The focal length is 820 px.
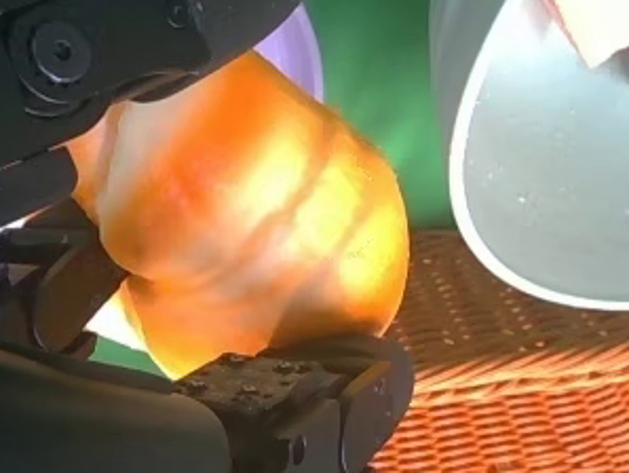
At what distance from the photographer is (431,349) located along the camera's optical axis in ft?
0.975

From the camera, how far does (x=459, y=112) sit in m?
0.167

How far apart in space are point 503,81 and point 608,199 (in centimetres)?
5.4

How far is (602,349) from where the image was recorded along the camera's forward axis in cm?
29.9

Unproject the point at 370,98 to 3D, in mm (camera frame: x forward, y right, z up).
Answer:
(285, 19, 48)

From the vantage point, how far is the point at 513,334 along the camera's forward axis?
0.306m

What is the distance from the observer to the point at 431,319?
31.4 cm

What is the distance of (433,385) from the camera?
0.284m

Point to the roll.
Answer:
(239, 214)

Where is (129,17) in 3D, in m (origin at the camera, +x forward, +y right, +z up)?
(0.085, -0.020, 0.023)

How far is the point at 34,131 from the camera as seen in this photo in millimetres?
80

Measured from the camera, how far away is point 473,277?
34.0 centimetres
